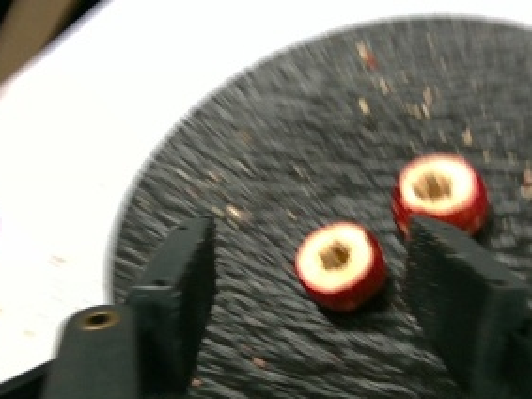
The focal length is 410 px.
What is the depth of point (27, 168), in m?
0.31
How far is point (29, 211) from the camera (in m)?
0.27
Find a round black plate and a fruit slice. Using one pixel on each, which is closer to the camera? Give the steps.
Round black plate: at (279, 160), depth ≈ 19.4 cm
Fruit slice: at (343, 271), depth ≈ 13.0 cm
Comparison: 13.0 < 19.4
Closer: fruit slice
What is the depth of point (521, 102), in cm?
15.7
